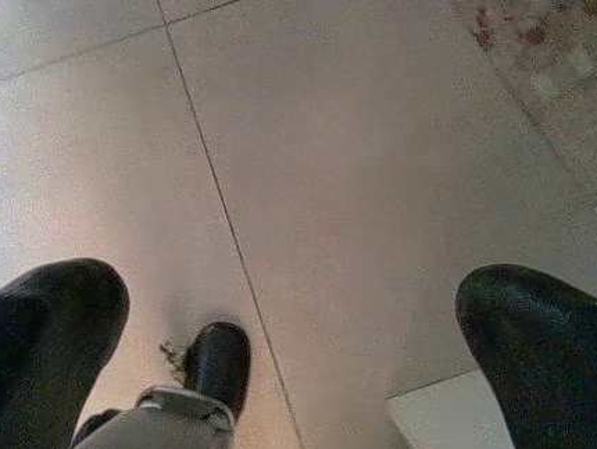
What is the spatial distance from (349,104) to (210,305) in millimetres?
276

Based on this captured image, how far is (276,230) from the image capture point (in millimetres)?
633

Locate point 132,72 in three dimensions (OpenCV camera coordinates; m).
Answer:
(-0.187, -0.171, 0.618)

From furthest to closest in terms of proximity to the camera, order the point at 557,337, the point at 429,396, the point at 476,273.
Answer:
the point at 429,396
the point at 476,273
the point at 557,337

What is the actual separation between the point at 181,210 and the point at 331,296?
0.640 feet

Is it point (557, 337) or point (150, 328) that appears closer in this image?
point (557, 337)

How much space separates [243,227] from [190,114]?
140 mm

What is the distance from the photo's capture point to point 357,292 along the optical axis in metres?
0.642

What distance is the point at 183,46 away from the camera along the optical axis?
2.042 feet

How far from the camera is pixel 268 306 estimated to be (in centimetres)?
63.4

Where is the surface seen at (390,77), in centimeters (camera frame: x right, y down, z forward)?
(10.5, -16.8, 64.7)

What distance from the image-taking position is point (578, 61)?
0.669m

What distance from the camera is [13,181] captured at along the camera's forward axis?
60.9 cm

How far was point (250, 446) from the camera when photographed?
0.638 metres

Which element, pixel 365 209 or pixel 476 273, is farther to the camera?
pixel 365 209

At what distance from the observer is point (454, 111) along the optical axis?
65.7 cm

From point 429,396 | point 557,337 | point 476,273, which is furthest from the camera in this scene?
point 429,396

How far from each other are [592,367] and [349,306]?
0.575m

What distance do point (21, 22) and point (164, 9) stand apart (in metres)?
0.164

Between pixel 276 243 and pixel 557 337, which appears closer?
pixel 557 337

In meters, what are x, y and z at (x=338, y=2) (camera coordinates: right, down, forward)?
(0.045, -0.253, 0.640)

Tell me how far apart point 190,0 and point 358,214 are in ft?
1.011

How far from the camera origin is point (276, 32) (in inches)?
24.88
